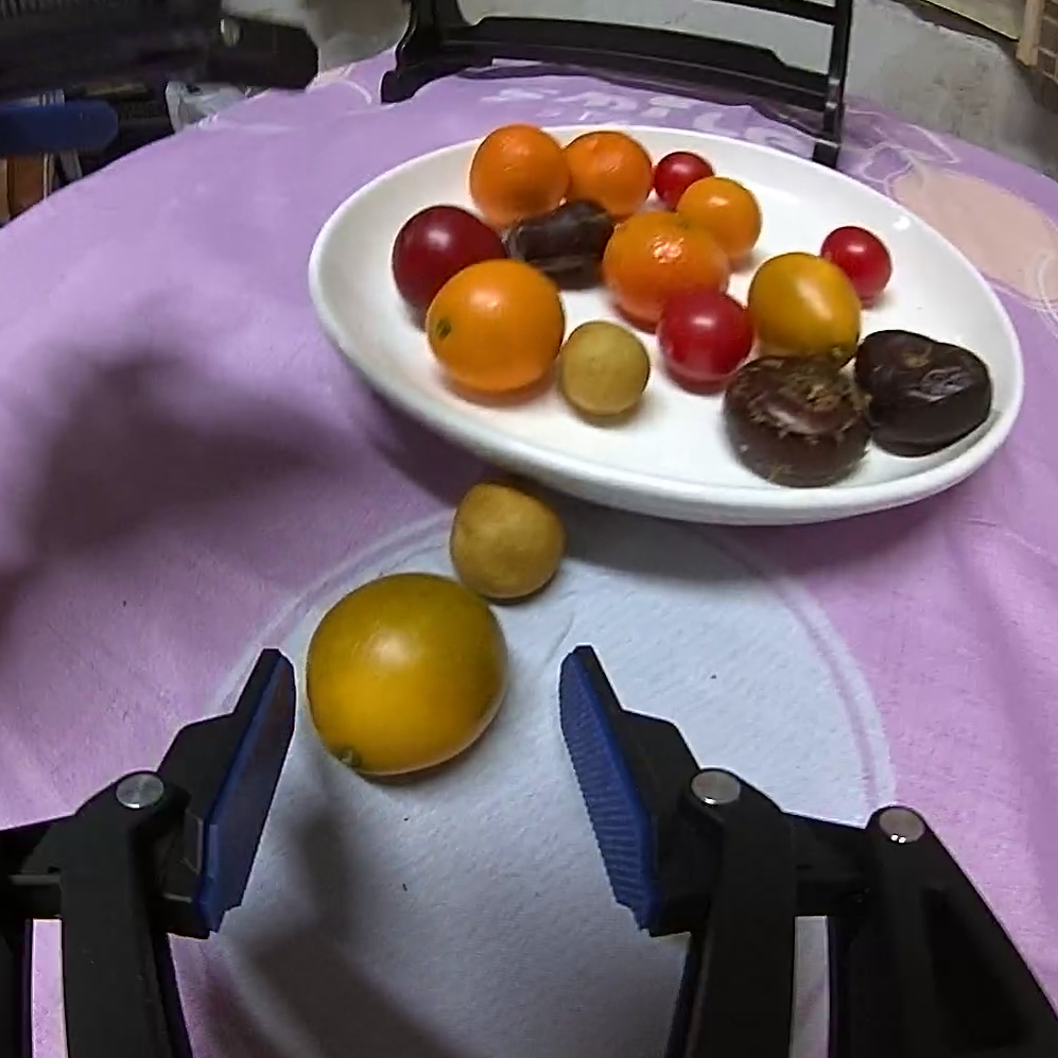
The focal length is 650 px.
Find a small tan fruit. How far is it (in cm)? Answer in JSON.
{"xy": [507, 541], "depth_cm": 14.1}
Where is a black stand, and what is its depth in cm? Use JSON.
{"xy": [611, 30], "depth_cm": 39.8}
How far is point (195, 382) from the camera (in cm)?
22.0
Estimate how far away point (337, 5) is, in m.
1.088
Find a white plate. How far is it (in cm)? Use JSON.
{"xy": [654, 449], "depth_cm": 17.0}
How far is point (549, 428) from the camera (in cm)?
17.8
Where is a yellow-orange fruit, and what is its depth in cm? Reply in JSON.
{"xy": [406, 674], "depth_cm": 11.0}
